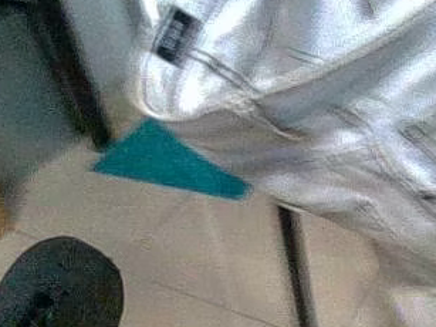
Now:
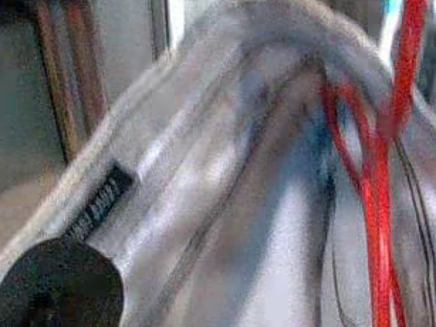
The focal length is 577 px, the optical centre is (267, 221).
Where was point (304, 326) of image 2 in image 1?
[360, 9]
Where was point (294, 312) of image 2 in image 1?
[352, 2]
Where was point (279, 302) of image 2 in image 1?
out of view
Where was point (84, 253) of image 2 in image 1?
on the gripper
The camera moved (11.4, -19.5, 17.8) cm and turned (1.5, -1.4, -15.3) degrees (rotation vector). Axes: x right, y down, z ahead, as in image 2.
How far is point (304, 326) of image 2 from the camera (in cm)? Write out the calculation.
Same point in image 1: (360, 9)
Lens distortion: small
With the camera's turn undone = (360, 9) rotated by (-1.5, 1.4, 15.3) degrees = (424, 58)
Parallax in y = 58 - 326 = -268 px
Pixels from centre = 58 - 221 = -163 px
Depth = (focal length * move down - pixels from centre * move ahead) / parallax = (577 * (-19.5) - (-163) * 17.8) / (-268) = (-11251.5 - (-2901.4)) / (-268) = -8350.1 / (-268) = 31.2 cm
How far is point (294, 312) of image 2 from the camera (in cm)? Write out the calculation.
Same point in image 1: (352, 2)
Lens distortion: small
With the camera's turn undone = (352, 2) rotated by (-1.5, 1.4, 15.3) degrees = (418, 50)
Parallax in y = 50 - 312 = -262 px
Pixels from centre = 50 - 221 = -171 px
Depth = (focal length * move down - pixels from centre * move ahead) / parallax = (577 * (-19.5) - (-171) * 17.8) / (-262) = (-11251.5 - (-3043.8)) / (-262) = -8207.7 / (-262) = 31.3 cm
